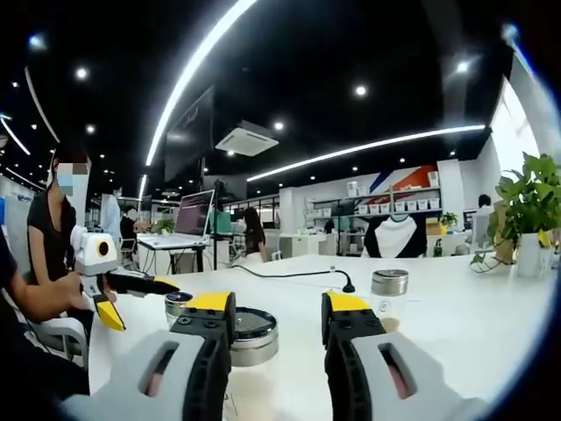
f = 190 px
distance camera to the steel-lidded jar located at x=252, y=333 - 0.09 m.
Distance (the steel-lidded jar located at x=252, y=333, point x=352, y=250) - 5.20 m.
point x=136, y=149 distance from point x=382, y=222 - 5.13 m.
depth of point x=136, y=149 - 3.46 m.
